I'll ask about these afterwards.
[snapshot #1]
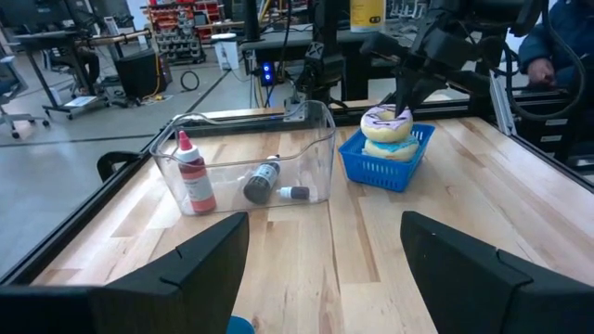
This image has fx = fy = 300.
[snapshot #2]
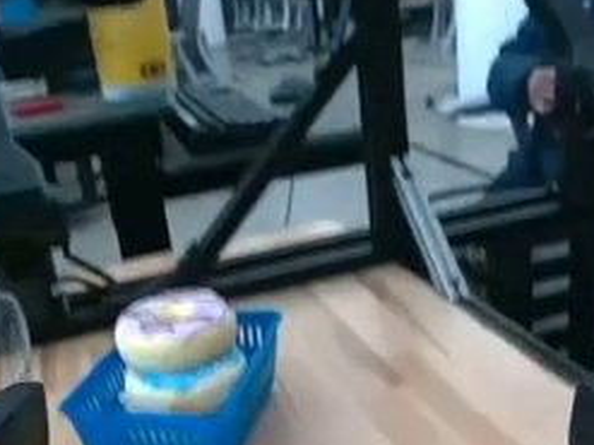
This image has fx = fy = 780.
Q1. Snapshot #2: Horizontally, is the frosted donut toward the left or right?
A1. Left.

